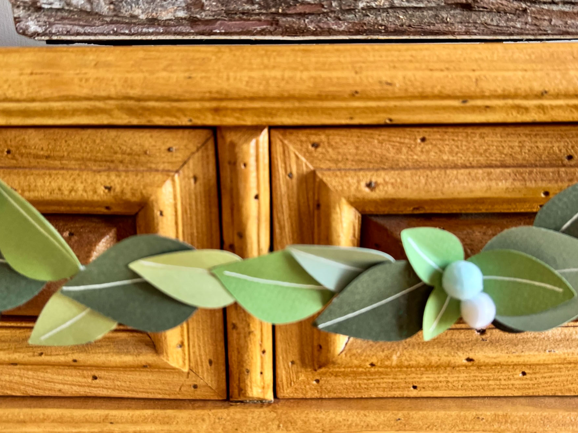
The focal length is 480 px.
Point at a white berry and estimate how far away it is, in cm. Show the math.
Position in the image: (462, 280)
Edges: (441, 277), (483, 283)
Size in pixels = √((483 − 441)² + (283 − 277)²) = 42 px
Physical size ≈ 2.1 cm
Depth = focal length × physical size ÷ size in pixels = 480 × 2.1 ÷ 42 = 24.0 cm
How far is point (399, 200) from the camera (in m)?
0.283
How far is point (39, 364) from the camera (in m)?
0.324
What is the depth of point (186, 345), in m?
0.319
